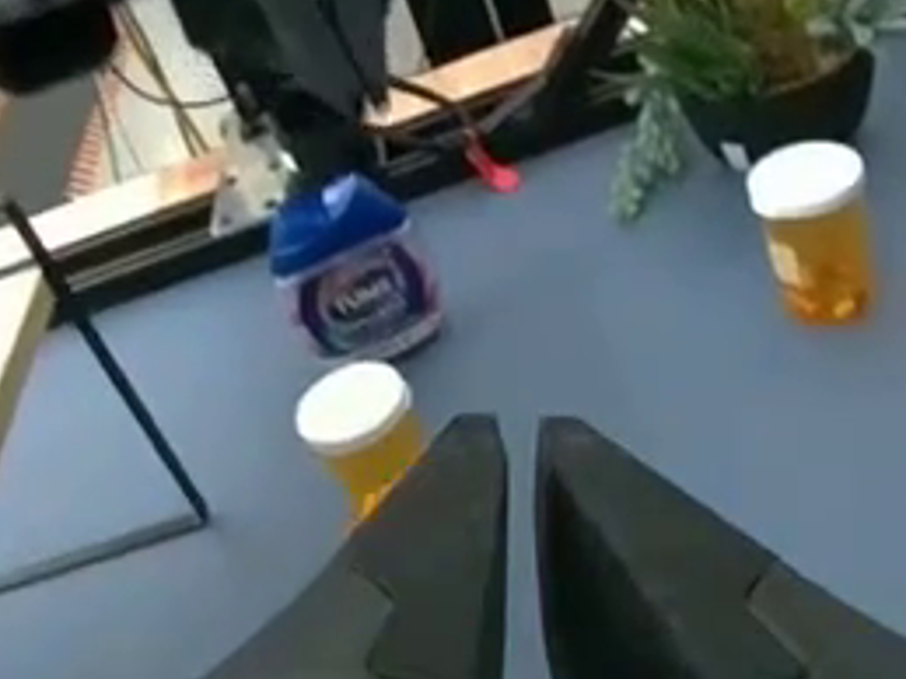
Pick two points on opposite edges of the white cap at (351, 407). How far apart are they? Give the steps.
True span ~ 4.6 cm
Endpoints: (298, 434), (404, 381)
Span in the image = sqrt((404 - 298)**2 + (434 - 381)**2) = 119 px
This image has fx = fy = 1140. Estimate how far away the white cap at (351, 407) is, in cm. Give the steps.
Distance from the camera = focal length * true span / span in the image = 1140 * 4.6 / 119 = 44.1 cm
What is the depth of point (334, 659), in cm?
6.1
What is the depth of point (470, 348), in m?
0.548
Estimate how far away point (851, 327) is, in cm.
47.1
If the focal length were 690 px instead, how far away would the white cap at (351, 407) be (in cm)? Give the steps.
Distance from the camera = focal length * true span / span in the image = 690 * 4.6 / 119 = 26.7 cm
